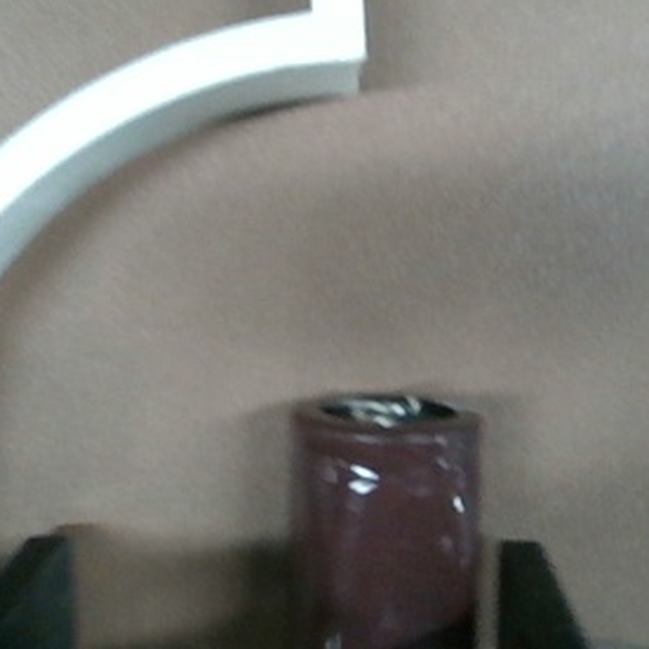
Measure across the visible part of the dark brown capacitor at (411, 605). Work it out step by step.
Actual span ~ 2.6 cm
Opposite edges: (303, 604), (477, 607)
Apparent span = sqrt((477 - 303)**2 + (607 - 604)**2) = 174 px
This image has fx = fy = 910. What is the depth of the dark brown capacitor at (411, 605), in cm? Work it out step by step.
Depth = focal length * actual span / apparent span = 910 * 2.6 / 174 = 13.6 cm
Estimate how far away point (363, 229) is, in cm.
15.5
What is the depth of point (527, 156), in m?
0.16
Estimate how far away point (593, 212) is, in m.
0.16
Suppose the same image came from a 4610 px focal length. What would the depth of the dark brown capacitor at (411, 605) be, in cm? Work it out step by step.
Depth = focal length * actual span / apparent span = 4610 * 2.6 / 174 = 68.9 cm
